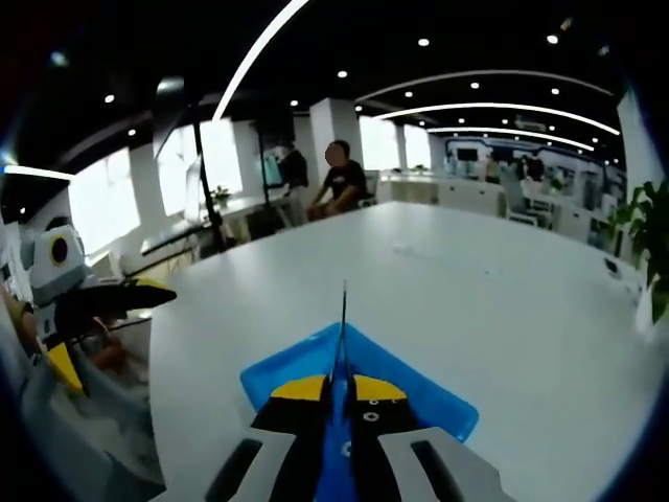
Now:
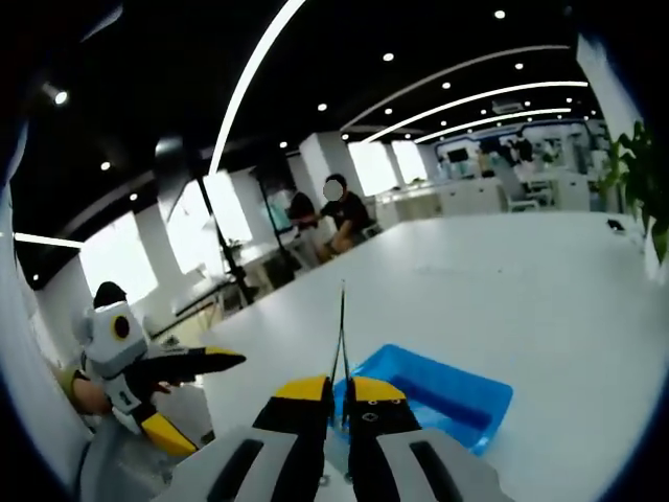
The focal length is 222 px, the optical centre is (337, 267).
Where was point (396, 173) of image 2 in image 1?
[401, 155]
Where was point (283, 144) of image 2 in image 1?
[294, 103]
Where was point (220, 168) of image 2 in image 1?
[224, 116]
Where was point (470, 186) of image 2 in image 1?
[472, 186]
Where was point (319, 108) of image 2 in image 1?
[339, 74]
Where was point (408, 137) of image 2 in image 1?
[421, 124]
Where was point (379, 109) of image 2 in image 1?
[400, 90]
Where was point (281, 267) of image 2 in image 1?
[265, 223]
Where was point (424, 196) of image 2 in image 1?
[423, 183]
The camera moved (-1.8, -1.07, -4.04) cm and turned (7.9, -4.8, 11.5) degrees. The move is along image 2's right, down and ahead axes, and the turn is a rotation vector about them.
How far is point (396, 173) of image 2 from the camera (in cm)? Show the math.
Match in image 1: (401, 155)
Lens distortion: too large to triangulate
Depth by eye ≈ 511.7 cm
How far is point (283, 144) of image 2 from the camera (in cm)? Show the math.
Match in image 1: (294, 103)
Lens distortion: too large to triangulate
Depth by eye ≈ 369.7 cm
